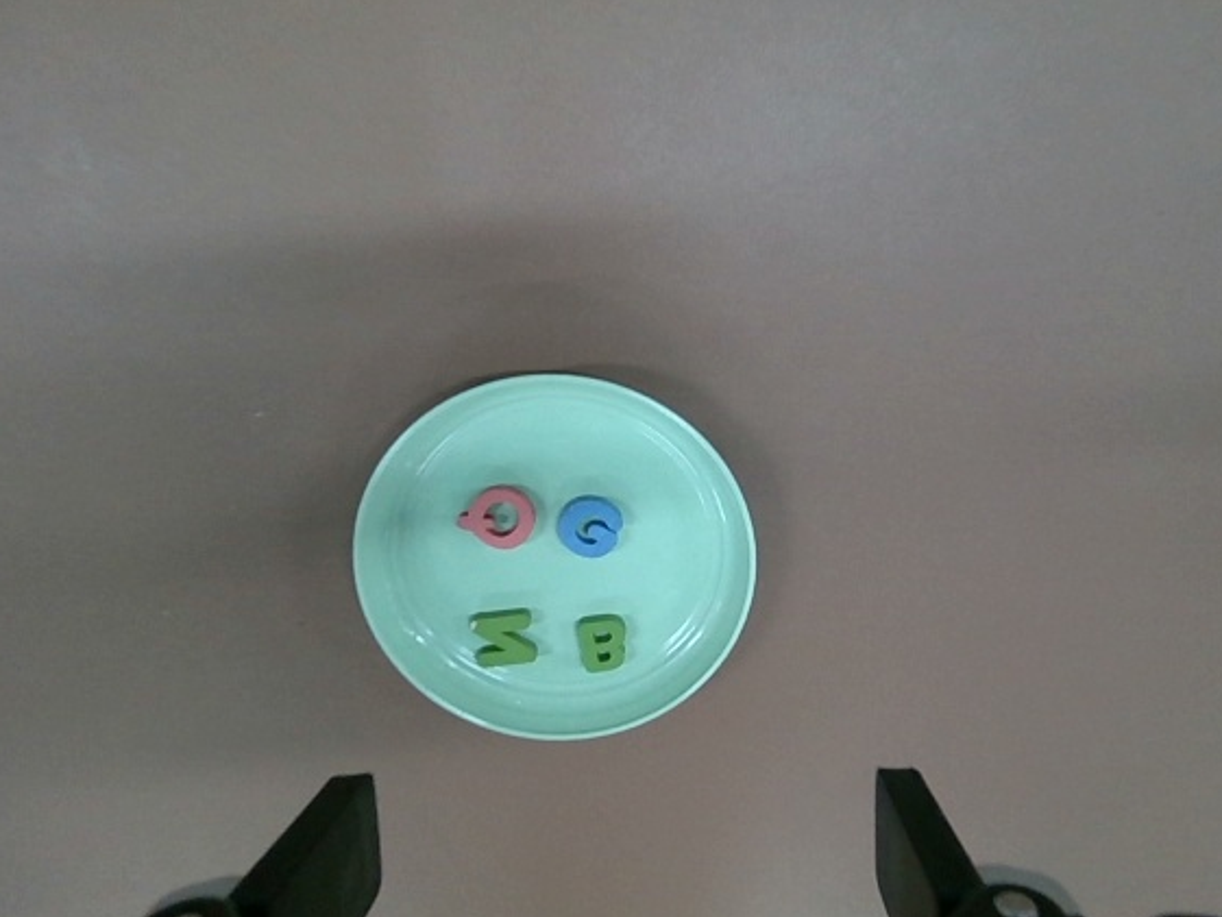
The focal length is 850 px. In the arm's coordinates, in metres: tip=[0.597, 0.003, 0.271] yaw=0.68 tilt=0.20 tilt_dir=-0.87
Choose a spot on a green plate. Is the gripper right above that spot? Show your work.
Green plate: at (626, 632)
Going straight down, the gripper lands at: (651, 432)
Offset right in the picture ≈ -0.017 m
Offset up in the picture ≈ -0.111 m
Picture right, in the arm's axes = (cos(yaw), sin(yaw)) = (cos(0.68), sin(0.68)) = (0.778, 0.629)
Picture up, in the arm's axes = (-sin(yaw), cos(yaw)) = (-0.629, 0.778)
Move = offset right × picture right + offset up × picture up = -0.017 × (0.778, 0.629) + (-0.111) × (-0.629, 0.778) = (0.057, -0.097) m
Target = tip + move = (0.597, 0.003) + (0.057, -0.097) = (0.654, -0.094) m
Distance to move = √(0.057² + (-0.097)²) = 0.113 m
Lined up (within 0.02 m)? 0.113 ≥ 0.02, so no
